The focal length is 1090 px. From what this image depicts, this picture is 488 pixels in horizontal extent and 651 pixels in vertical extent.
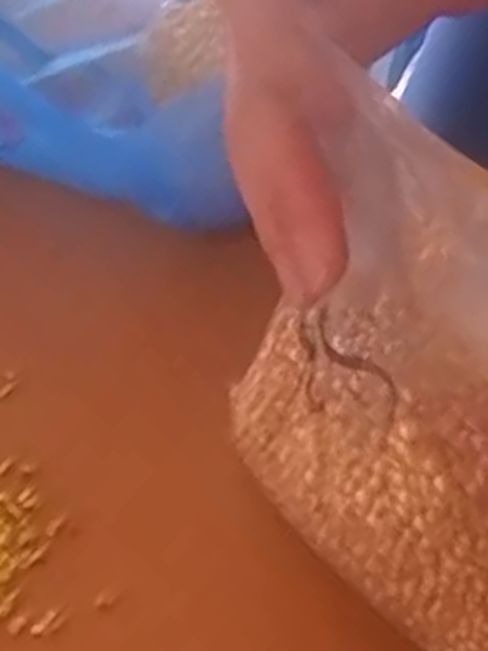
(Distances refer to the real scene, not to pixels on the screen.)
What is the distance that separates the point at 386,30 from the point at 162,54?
0.196 metres

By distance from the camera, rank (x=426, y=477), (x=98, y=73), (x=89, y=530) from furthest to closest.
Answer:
(x=98, y=73)
(x=89, y=530)
(x=426, y=477)

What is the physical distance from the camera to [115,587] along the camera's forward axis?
0.325m

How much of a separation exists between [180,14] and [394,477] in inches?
9.45

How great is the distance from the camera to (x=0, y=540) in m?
0.332

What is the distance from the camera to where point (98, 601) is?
0.321 meters

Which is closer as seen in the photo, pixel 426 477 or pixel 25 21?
pixel 426 477

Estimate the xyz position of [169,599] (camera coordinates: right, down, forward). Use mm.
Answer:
(-21, 76, 323)

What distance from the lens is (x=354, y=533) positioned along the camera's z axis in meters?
0.275

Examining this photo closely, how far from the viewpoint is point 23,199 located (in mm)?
469

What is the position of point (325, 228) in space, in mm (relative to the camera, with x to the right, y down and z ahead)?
(18, -21, 236)

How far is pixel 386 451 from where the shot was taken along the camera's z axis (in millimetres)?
261

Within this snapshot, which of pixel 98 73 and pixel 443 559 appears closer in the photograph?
pixel 443 559

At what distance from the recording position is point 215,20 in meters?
0.422

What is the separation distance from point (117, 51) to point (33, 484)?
0.792 ft

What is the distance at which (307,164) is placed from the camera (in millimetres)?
236

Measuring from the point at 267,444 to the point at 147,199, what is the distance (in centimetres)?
16.8

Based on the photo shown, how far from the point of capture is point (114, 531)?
1.118ft

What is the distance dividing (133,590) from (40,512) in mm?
39

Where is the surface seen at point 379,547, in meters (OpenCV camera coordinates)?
(0.032, 0.051, 0.269)

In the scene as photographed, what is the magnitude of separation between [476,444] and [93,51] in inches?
12.79

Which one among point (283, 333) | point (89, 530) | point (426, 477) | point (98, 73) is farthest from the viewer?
point (98, 73)

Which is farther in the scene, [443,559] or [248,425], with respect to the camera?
[248,425]
